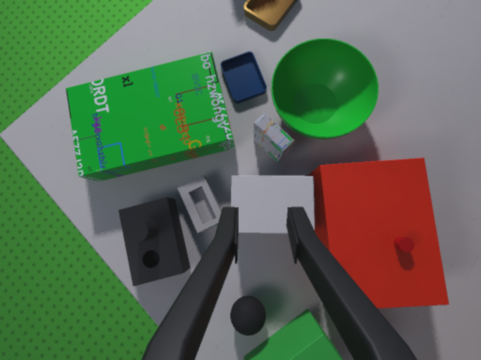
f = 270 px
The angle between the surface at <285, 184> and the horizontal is 0°.
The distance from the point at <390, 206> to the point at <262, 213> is 14 cm.
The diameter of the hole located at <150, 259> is 2 cm.
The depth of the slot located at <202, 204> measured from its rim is 1 cm.
